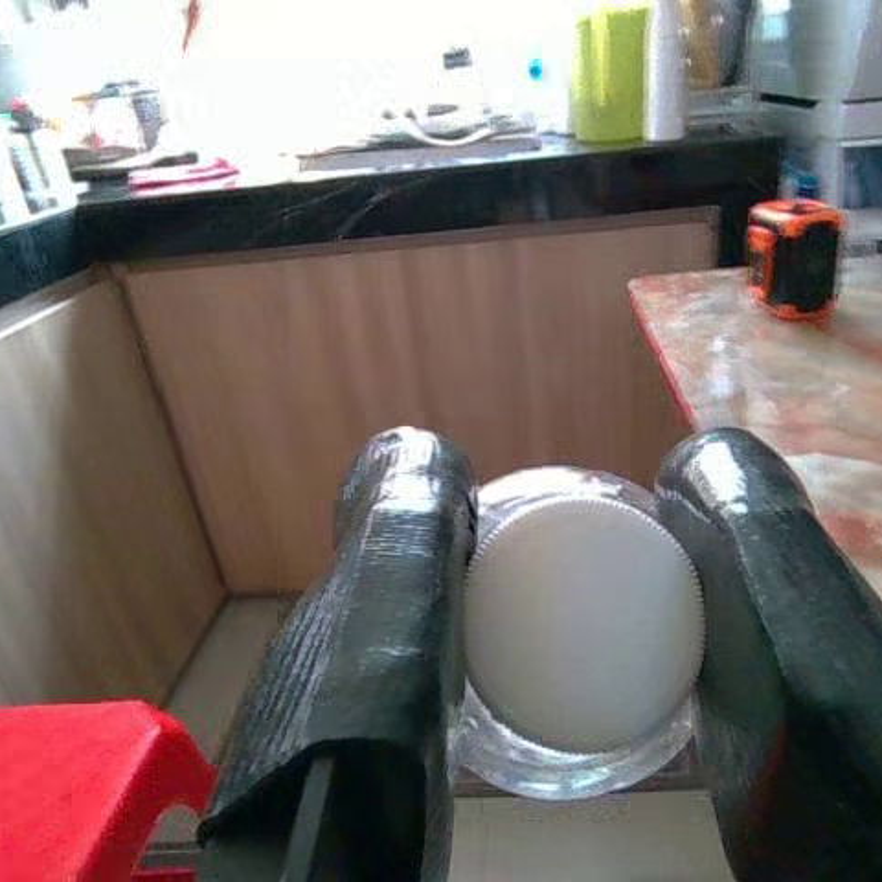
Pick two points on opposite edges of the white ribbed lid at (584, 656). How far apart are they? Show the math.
Actual span ~ 2.7 cm
Opposite edges: (584, 498), (584, 752)
Apparent span = 752 - 498 = 254 px
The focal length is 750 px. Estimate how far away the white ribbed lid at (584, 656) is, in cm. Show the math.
Distance = focal length * actual span / apparent span = 750 * 2.7 / 254 = 8.0 cm
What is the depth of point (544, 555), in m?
0.083
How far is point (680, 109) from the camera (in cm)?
107.4
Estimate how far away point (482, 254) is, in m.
1.135
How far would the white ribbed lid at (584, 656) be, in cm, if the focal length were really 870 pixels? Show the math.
Distance = focal length * actual span / apparent span = 870 * 2.7 / 254 = 9.2 cm
